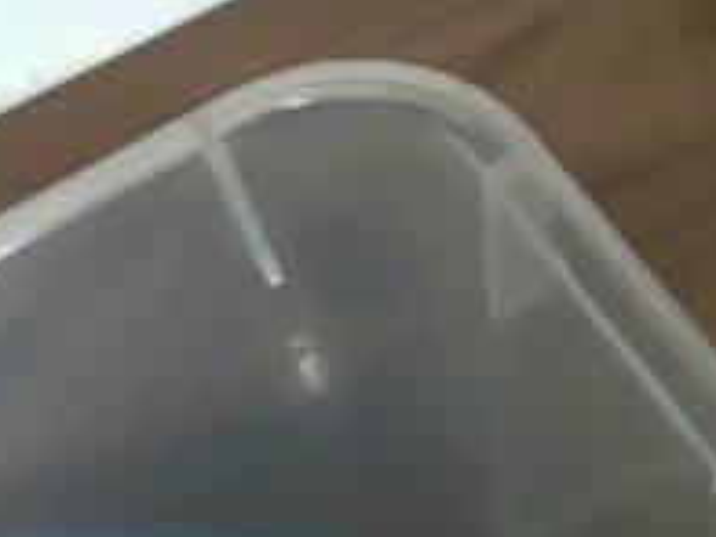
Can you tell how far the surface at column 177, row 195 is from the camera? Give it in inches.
5.8 in.
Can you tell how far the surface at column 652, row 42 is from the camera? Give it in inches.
12.7 in.
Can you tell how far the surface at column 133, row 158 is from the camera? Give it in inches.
5.8 in.
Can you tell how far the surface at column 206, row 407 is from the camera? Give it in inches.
6.9 in.
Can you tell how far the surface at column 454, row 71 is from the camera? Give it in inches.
13.0 in.
